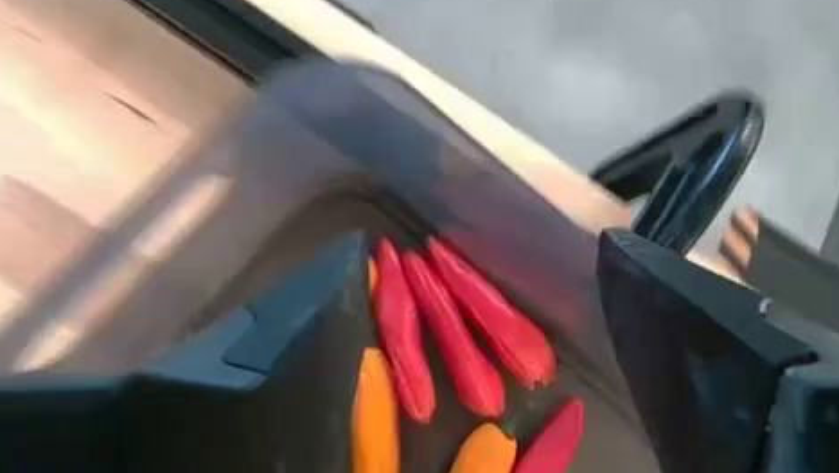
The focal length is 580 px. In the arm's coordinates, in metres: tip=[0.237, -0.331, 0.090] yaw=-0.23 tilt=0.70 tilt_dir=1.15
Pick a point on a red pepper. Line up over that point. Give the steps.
Red pepper: at (475, 376)
Where the gripper would land: (431, 294)
Error right in the picture ≈ 0.014 m
Error up in the picture ≈ -0.025 m
Picture right, in the arm's axes = (cos(yaw), sin(yaw)) = (cos(-0.23), sin(-0.23)) = (0.974, -0.228)
Picture up, in the arm's axes = (-sin(yaw), cos(yaw)) = (0.228, 0.974)
Move = error right × picture right + error up × picture up = 0.014 × (0.974, -0.228) + (-0.025) × (0.228, 0.974) = (0.008, -0.028) m
Target = tip + move = (0.237, -0.331) + (0.008, -0.028) = (0.245, -0.359) m
Distance to move = √(0.008² + (-0.028)²) = 0.029 m
Lined up already (within 0.02 m)? 0.029 ≥ 0.02, so no
